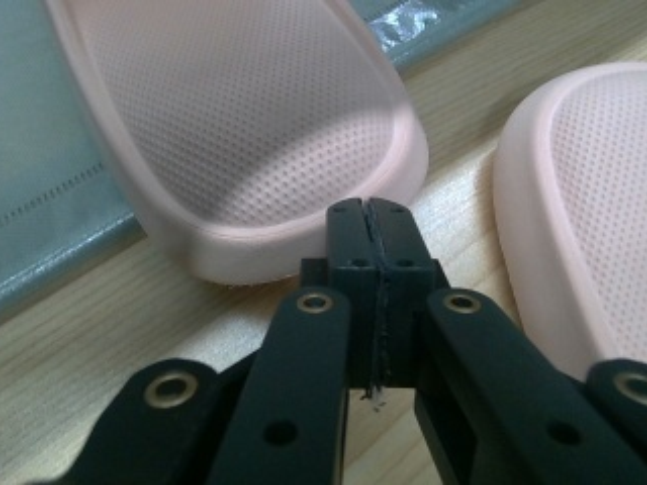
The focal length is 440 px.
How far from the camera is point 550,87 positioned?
13.6 cm

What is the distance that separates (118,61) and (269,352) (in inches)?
4.26

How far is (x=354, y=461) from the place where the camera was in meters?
0.121

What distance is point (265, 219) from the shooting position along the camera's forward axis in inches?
4.50

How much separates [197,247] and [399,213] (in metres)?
0.052

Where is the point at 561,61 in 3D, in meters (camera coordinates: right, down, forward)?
(0.095, -0.073, 0.172)

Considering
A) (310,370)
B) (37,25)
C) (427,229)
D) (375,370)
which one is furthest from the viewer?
(37,25)

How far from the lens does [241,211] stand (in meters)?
0.114

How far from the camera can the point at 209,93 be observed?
0.125 metres

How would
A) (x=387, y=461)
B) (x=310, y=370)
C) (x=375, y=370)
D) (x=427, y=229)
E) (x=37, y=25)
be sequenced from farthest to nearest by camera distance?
(x=37, y=25), (x=427, y=229), (x=387, y=461), (x=375, y=370), (x=310, y=370)

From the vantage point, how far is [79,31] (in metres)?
0.133

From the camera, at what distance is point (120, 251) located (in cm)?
14.5

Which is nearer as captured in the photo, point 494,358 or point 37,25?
point 494,358

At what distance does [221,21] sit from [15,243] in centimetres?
9.7

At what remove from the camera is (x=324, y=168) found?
0.116m

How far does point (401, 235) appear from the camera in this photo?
92mm

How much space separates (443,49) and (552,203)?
89mm

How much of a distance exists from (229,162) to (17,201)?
0.282ft

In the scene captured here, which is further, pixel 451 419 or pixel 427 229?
pixel 427 229

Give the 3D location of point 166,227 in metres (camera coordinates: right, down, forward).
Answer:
(-0.040, -0.004, 0.114)

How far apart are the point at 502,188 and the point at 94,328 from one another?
0.442ft

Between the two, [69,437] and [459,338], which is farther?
[69,437]

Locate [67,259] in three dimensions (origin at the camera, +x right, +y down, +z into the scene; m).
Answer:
(-0.082, 0.005, 0.142)
